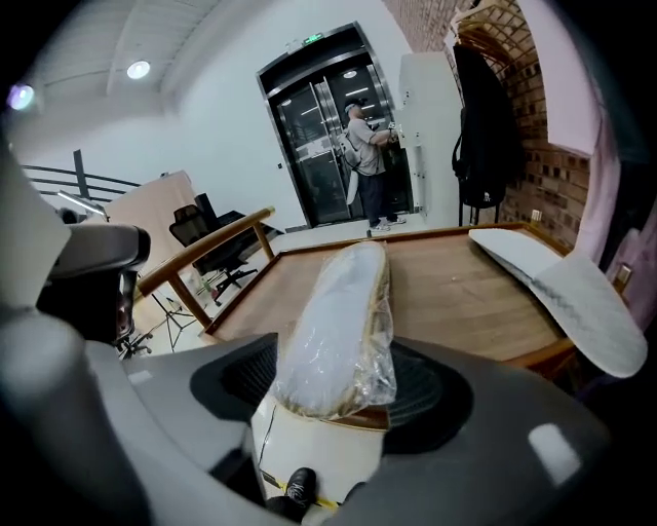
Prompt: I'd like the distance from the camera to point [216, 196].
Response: 328.9 cm

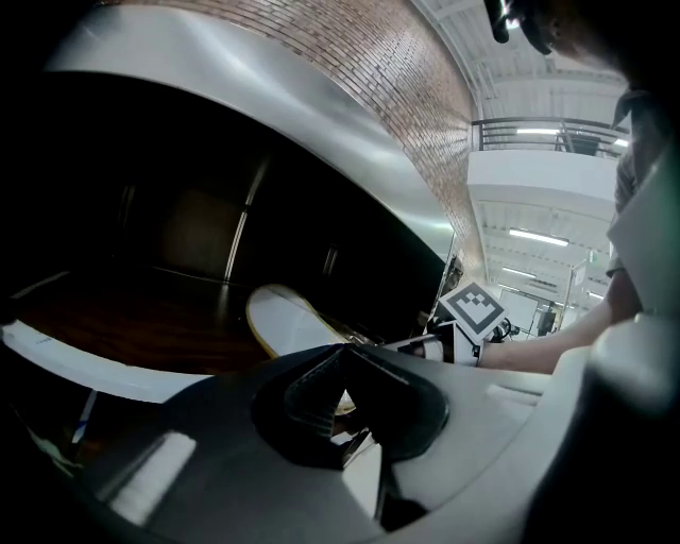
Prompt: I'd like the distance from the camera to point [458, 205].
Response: 168.1 cm

